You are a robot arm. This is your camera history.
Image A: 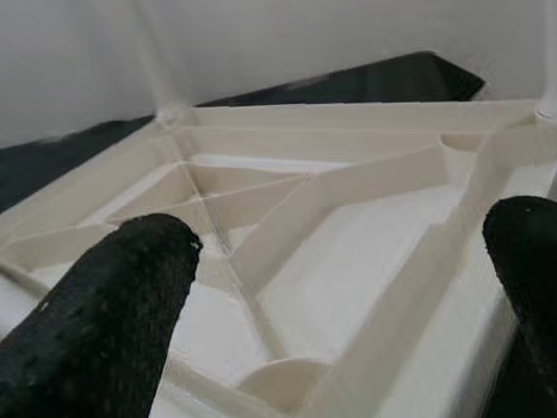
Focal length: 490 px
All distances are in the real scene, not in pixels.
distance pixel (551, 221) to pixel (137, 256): 0.07m.
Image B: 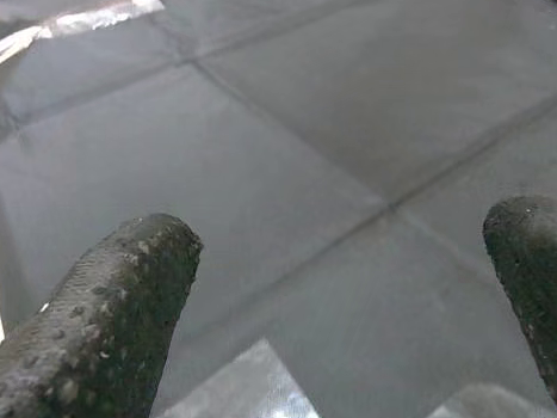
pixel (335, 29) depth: 0.32m.
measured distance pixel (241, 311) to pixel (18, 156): 0.17m.
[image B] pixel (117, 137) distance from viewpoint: 0.27m.
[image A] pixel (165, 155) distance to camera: 0.53m.
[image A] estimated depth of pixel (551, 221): 0.08m.
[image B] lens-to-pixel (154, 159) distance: 0.25m.
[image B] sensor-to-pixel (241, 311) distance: 0.17m.
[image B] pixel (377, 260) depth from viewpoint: 0.18m.
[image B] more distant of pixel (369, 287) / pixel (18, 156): Pixel (18, 156).
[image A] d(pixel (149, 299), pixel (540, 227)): 0.07m.
